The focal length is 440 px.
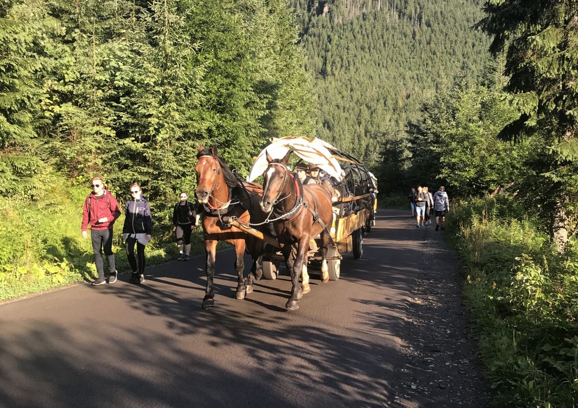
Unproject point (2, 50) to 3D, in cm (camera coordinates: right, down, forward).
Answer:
(-805, -431, 1239)

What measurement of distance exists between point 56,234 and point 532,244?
1214cm

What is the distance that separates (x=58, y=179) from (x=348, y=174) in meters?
11.2

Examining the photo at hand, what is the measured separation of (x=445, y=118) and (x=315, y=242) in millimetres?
26084

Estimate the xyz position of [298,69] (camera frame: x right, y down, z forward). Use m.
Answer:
(0.83, -12.04, 39.44)

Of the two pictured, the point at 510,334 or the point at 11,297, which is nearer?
the point at 510,334

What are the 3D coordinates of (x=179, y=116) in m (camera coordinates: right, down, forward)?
(-3.99, -3.20, 16.16)

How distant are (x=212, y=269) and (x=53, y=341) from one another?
2.52 meters

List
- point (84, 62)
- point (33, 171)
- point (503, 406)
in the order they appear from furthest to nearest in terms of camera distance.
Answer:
point (84, 62) > point (33, 171) > point (503, 406)

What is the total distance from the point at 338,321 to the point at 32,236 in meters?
7.64

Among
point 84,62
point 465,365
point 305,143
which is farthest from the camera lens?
point 84,62

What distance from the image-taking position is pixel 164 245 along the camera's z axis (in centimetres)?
1474

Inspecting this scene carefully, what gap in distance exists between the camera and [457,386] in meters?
4.41

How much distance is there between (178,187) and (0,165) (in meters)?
5.74

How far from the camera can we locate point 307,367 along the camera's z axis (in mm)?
4727

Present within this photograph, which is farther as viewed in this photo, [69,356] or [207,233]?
[207,233]

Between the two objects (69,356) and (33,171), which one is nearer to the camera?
(69,356)

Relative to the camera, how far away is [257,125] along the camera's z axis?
21125 millimetres

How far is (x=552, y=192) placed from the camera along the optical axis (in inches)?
418

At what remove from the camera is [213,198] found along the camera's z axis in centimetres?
698

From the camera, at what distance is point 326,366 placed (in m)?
4.75

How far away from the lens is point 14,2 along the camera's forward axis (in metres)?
13.5

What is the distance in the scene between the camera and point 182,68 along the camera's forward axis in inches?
640
